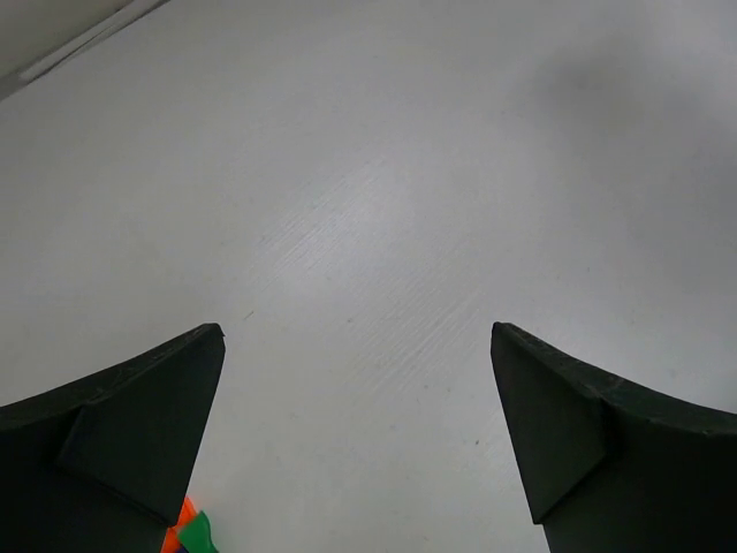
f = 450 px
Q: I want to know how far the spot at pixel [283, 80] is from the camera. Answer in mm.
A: 421 mm.
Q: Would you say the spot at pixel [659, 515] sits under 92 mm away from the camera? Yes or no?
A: Yes.
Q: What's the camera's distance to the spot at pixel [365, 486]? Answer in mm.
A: 354 mm.
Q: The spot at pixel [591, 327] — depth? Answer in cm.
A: 41.7 cm.
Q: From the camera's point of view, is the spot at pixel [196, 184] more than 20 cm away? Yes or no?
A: Yes.
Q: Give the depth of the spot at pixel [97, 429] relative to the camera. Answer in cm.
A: 8.4 cm.
